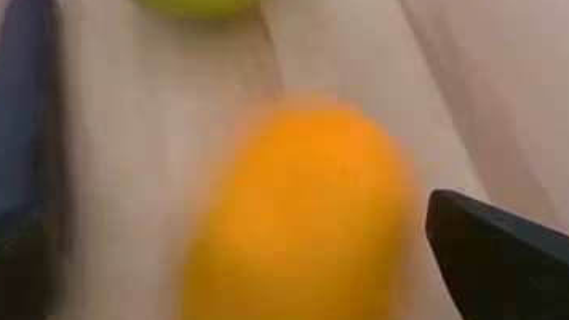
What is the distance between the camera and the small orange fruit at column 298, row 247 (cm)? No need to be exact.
11 centimetres.

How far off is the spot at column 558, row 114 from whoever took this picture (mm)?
161 millimetres.

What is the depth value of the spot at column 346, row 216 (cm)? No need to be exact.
11 centimetres.

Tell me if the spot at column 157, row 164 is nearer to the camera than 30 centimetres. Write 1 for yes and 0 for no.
1

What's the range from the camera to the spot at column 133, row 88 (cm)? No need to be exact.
19 centimetres.

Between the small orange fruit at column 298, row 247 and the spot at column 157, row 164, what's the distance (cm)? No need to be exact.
9 centimetres.

